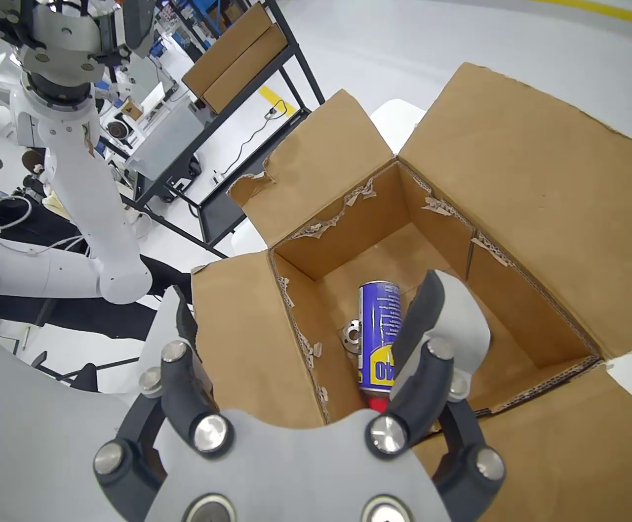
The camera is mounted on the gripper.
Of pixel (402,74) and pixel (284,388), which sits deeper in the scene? pixel (402,74)
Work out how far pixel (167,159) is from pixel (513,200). 34.9 inches
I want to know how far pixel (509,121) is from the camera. 8.8 inches
